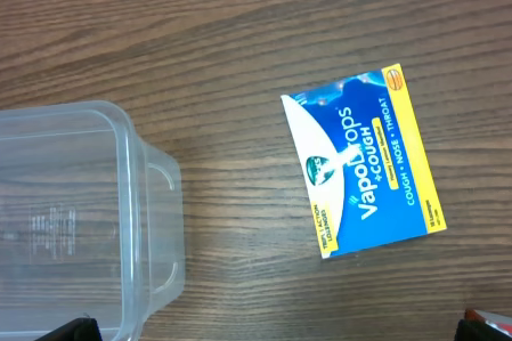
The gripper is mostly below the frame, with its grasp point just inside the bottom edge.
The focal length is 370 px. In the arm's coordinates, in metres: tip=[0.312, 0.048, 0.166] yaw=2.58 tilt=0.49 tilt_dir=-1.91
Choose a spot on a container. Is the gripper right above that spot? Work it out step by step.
Container: pixel (48, 220)
Where the gripper would land: (300, 264)
Error right in the image ≈ -0.206 m
Error up in the image ≈ 0.030 m
Image right, in the arm's axes = (cos(yaw), sin(yaw)) = (cos(2.58), sin(2.58)) = (-0.846, 0.533)
Image up, in the arm's axes = (-sin(yaw), cos(yaw)) = (-0.533, -0.846)
Move = error right × image right + error up × image up = -0.206 × (-0.846, 0.533) + 0.030 × (-0.533, -0.846) = (0.158, -0.135) m
Goal = tip + move = (0.312, 0.048) + (0.158, -0.135) = (0.470, -0.087) m
Distance to move = √(0.158² + (-0.135)²) = 0.208 m
Lined up (within 0.02 m)? 0.208 ≥ 0.02, so no
